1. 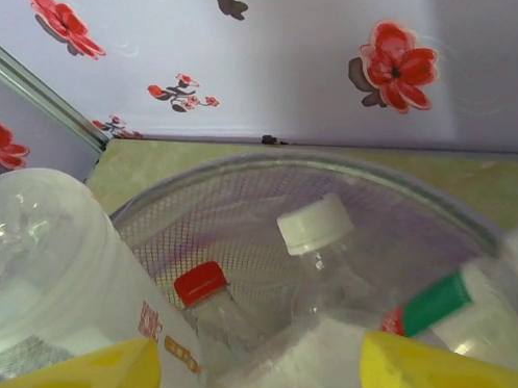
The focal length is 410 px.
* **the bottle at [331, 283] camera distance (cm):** 19
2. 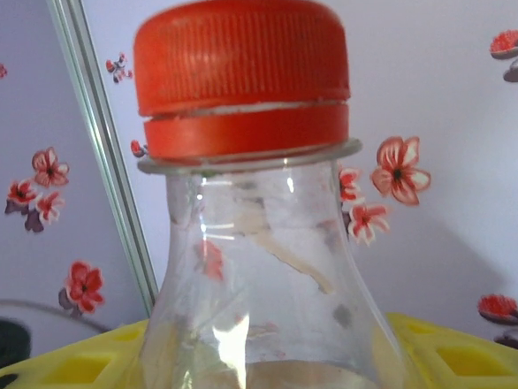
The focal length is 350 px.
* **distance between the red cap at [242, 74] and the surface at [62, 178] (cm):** 64
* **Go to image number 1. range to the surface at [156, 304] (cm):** 18
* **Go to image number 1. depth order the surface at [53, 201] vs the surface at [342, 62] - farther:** surface at [342, 62]
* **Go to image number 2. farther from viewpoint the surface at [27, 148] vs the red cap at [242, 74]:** surface at [27, 148]
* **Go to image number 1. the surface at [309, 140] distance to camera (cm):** 56
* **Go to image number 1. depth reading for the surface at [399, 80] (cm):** 41
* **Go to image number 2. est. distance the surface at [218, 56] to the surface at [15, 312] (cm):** 70
